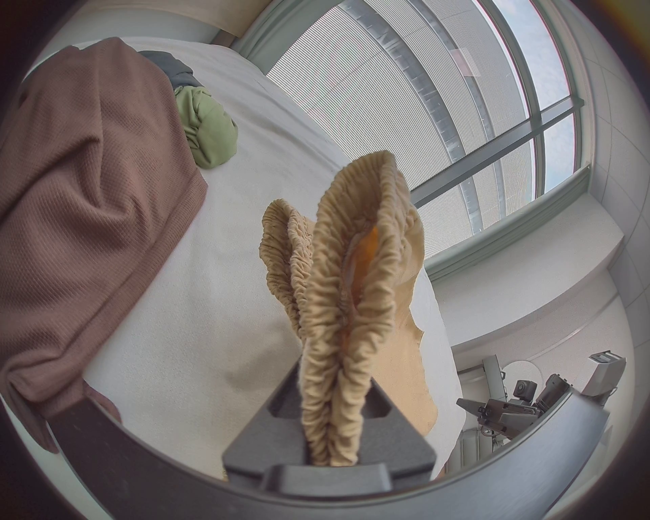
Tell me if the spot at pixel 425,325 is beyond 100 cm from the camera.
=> no
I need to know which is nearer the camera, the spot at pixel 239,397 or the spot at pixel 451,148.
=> the spot at pixel 239,397
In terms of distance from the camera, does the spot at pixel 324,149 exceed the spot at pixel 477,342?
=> no
